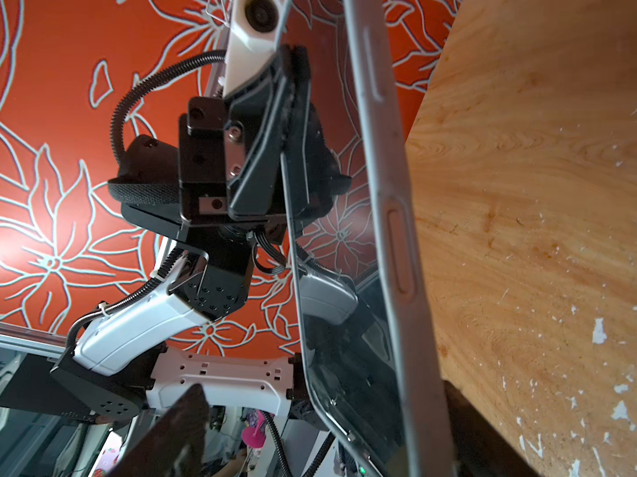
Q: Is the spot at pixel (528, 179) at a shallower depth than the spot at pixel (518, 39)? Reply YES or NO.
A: YES
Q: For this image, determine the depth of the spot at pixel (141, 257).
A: 68.1 centimetres
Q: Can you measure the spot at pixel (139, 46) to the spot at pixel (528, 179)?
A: 70.3 centimetres
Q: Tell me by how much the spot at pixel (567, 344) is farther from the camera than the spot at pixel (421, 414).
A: 20.1 centimetres
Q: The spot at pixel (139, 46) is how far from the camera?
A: 57.6 centimetres
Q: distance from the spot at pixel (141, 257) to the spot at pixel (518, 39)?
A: 80.4 centimetres
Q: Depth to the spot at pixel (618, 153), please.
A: 26.7 centimetres
